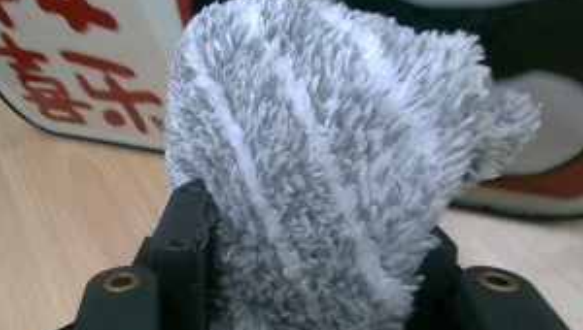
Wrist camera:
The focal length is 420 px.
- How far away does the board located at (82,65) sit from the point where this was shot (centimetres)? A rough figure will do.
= 19
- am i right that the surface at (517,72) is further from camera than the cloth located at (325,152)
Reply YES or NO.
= YES
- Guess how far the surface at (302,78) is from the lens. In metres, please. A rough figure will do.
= 0.09
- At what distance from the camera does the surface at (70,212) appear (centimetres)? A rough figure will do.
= 23
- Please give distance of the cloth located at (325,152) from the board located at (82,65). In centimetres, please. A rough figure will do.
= 15
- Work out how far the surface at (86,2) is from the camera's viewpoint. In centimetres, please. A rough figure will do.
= 16
